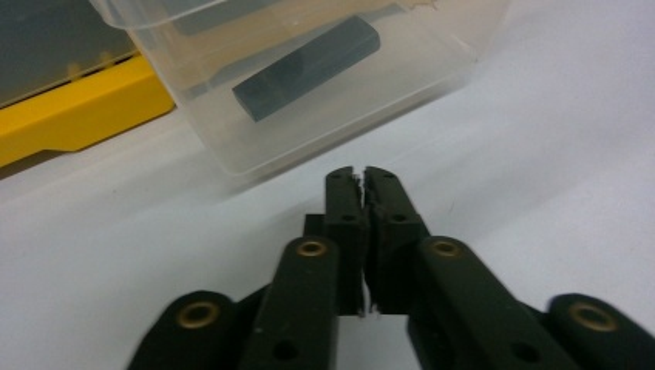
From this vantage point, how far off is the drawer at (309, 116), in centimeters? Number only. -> 15.8
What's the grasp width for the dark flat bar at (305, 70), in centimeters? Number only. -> 1.6
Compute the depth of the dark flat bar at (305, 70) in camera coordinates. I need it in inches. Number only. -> 5.2
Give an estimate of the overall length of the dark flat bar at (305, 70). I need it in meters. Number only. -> 0.061
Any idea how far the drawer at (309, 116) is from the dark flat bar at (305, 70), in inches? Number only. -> 1.2
